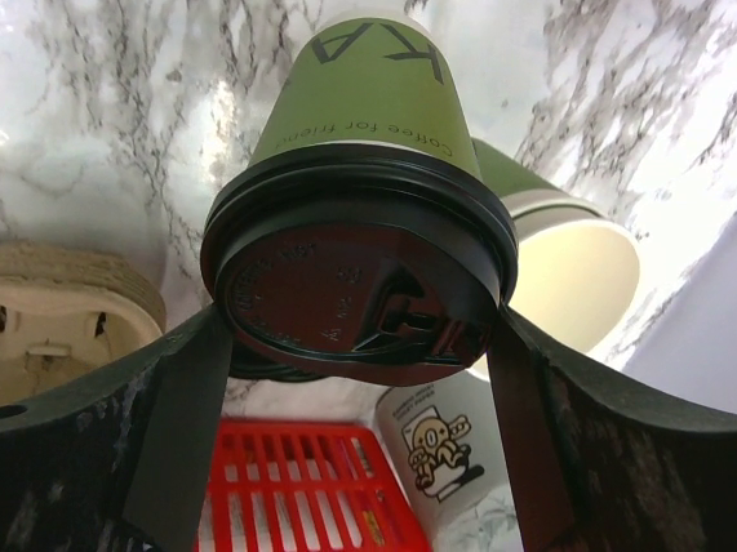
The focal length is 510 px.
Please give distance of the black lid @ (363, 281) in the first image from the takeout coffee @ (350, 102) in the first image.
2.0 in

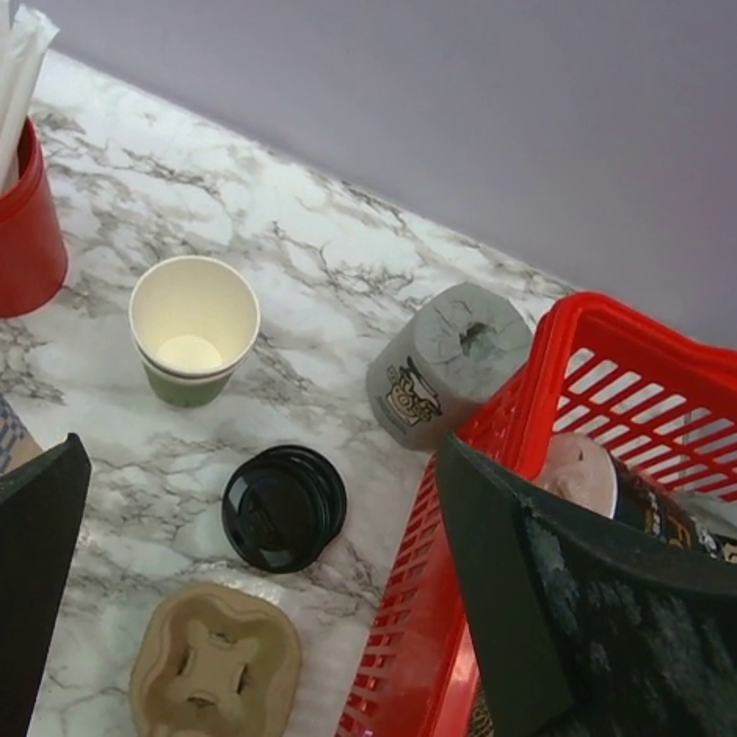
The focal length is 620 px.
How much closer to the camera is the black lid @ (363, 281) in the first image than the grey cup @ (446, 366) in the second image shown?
13.1 in

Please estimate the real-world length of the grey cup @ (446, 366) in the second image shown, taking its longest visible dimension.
5.8 in

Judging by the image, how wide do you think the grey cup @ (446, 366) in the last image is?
3.2 in

